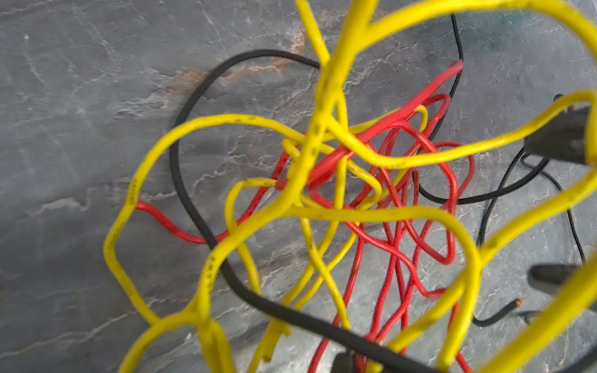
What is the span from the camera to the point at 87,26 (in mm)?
149

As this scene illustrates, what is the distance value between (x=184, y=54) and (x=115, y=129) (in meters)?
0.043

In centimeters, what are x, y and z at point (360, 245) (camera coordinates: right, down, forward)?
(3.4, 2.9, 18.3)

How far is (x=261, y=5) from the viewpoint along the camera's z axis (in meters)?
0.187

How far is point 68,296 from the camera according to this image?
0.131m

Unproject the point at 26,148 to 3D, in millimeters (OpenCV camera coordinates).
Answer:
(-89, -12, 134)

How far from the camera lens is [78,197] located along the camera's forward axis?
13.8 centimetres

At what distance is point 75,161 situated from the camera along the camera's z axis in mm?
139

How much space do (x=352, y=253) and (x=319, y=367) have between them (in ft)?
0.172

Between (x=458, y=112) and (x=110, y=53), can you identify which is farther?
(x=458, y=112)

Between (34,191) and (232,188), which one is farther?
(232,188)

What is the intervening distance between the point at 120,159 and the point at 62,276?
41 millimetres

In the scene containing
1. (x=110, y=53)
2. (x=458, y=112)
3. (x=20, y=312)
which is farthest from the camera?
(x=458, y=112)

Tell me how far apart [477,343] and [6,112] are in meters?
0.258

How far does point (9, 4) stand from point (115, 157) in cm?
5.9

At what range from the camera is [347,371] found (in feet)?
0.276

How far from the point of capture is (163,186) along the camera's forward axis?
0.494ft

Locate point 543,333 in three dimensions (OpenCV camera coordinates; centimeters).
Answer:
(3.7, 2.1, 4.8)

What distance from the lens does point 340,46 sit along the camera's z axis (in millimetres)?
64

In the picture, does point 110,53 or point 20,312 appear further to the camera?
point 110,53

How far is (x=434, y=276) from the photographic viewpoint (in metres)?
0.210

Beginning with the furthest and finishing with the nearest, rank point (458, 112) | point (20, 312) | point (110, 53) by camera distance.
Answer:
1. point (458, 112)
2. point (110, 53)
3. point (20, 312)
